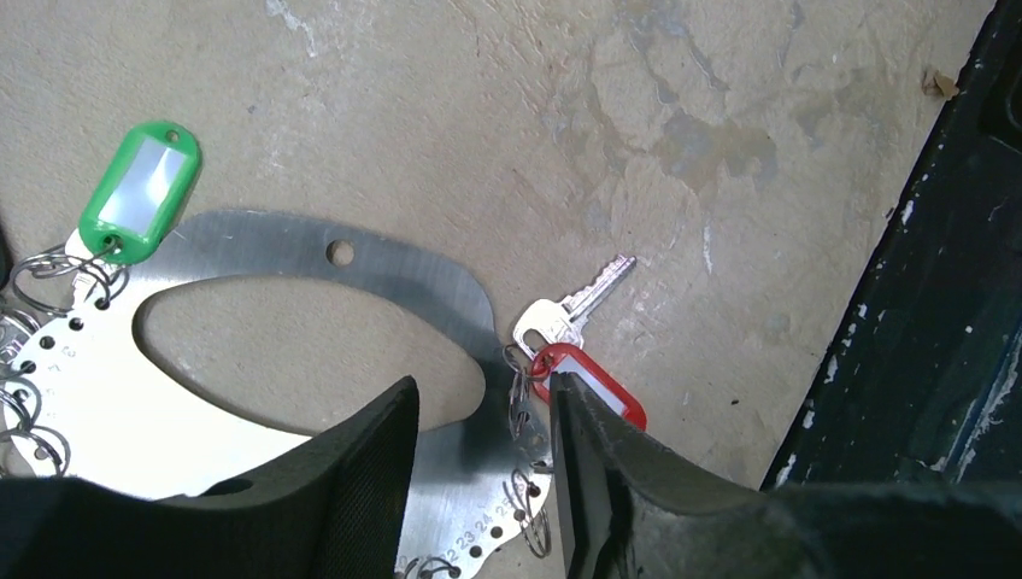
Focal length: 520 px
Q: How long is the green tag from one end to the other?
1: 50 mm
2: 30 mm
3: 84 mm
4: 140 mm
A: 1
